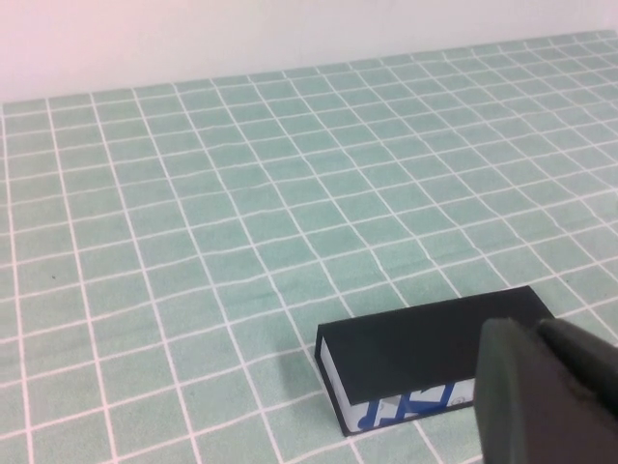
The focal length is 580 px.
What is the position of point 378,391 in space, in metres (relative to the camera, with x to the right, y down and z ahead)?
(0.046, 0.095, 0.367)

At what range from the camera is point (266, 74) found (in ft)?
2.53

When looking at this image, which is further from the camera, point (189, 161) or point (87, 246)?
point (189, 161)

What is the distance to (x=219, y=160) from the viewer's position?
61.7cm

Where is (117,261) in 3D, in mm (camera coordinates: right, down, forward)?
(-159, 18, 497)

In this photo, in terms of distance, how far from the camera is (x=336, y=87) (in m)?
0.76

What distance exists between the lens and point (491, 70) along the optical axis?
815 mm

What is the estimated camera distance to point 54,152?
2.009 ft

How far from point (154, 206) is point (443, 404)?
31.9 cm

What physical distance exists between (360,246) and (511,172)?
0.21 m

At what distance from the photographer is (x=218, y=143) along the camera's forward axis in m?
0.64

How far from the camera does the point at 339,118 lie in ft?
2.29

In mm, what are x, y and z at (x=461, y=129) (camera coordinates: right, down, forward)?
(185, -132, 693)

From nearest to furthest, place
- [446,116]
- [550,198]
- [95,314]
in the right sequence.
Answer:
[95,314] < [550,198] < [446,116]

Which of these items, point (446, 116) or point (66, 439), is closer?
point (66, 439)

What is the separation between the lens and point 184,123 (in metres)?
0.67

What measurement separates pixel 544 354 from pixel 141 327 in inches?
15.39

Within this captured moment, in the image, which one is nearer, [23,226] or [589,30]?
[23,226]

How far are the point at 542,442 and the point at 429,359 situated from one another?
0.33 m

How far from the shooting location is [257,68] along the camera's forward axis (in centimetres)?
76.3

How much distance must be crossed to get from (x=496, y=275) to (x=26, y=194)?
17.28 inches

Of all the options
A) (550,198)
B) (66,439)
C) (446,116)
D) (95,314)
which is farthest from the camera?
(446,116)

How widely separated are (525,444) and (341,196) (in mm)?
521
